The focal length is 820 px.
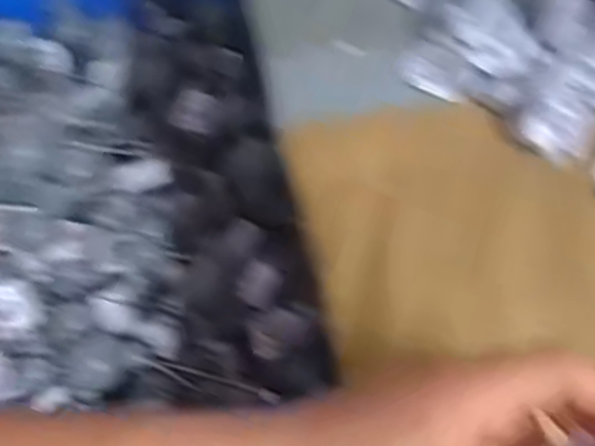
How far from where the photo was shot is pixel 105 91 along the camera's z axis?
648 millimetres

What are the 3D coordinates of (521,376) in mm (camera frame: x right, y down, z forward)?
(71, 49, 253)

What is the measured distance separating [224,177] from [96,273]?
13.8cm

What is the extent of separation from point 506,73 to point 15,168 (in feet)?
1.062

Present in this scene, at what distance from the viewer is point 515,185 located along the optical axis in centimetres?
39.4

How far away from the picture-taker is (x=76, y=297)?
545 millimetres

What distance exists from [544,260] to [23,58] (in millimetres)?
460

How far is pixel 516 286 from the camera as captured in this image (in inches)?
14.76

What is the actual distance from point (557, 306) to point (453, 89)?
120 mm

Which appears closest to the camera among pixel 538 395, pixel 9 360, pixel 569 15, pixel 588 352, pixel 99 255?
pixel 538 395

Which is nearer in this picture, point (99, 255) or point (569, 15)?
point (569, 15)

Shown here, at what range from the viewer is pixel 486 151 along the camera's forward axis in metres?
0.400

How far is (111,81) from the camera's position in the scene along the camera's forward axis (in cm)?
65.0

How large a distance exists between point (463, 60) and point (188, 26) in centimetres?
33.0

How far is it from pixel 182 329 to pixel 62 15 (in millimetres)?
286

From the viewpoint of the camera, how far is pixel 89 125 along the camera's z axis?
25.38 inches

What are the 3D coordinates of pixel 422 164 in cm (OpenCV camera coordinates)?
(6.2, -2.9, 40.3)

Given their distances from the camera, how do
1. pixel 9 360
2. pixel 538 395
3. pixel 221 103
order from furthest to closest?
pixel 221 103
pixel 9 360
pixel 538 395

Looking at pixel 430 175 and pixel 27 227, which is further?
pixel 27 227

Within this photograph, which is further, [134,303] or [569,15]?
[134,303]

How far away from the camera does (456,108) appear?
408mm

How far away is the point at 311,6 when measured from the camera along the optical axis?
0.437 m

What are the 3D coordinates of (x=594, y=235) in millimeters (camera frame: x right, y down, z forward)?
(142, 6, 381)
